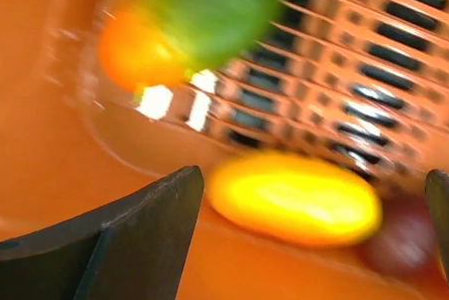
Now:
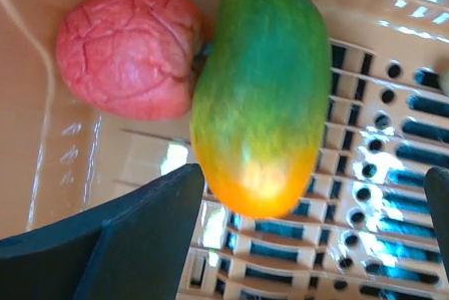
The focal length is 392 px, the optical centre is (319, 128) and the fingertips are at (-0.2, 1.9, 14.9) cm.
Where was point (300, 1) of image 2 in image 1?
out of view
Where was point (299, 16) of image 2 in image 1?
out of view
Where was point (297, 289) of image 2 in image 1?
[273, 134]
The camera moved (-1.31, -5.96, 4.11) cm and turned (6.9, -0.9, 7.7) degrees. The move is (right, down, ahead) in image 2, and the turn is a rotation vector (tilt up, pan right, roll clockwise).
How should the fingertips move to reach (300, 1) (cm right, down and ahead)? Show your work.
Same point in image 1: out of view, so can't triangulate
Depth ≈ 19.0 cm
Right of the camera = (x − centre x) × depth ÷ focal length = (300 − 319) × 19.0 ÷ 392 = -0.9 cm
Down from the camera = (y − centre y) × depth ÷ focal length = (1 − 128) × 19.0 ÷ 392 = -6.2 cm
From the fingertips = (right, down, depth) − fingertips = (-0.9, -6.2, 19.0) − (-0.2, 1.9, 14.9) = (-0.7, -8.1, 4.1) cm
Between the fingers? no
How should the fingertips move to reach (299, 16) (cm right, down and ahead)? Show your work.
Same point in image 1: out of view, so can't triangulate
Depth ≈ 18.6 cm
Right of the camera = (x − centre x) × depth ÷ focal length = (299 − 319) × 18.6 ÷ 392 = -0.9 cm
Down from the camera = (y − centre y) × depth ÷ focal length = (16 − 128) × 18.6 ÷ 392 = -5.3 cm
From the fingertips = (right, down, depth) − fingertips = (-0.9, -5.3, 18.6) − (-0.2, 1.9, 14.9) = (-0.7, -7.2, 3.7) cm
Between the fingers? no
